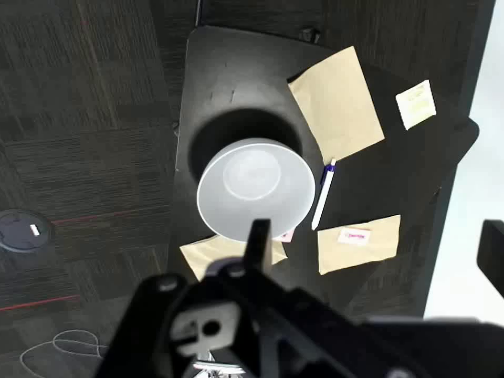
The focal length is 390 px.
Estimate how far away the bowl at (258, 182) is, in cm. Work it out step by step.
Real span ≈ 16.7 cm
Opposite edges: (197, 197), (313, 180)
Span in pixels = √((313 - 197)² + (197 - 180)²) = 117 px
Depth = focal length · real span / span in pixels = 390 · 16.7 / 117 = 55.7 cm
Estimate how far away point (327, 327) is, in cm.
8.5
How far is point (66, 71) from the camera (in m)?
1.362
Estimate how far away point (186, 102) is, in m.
0.525
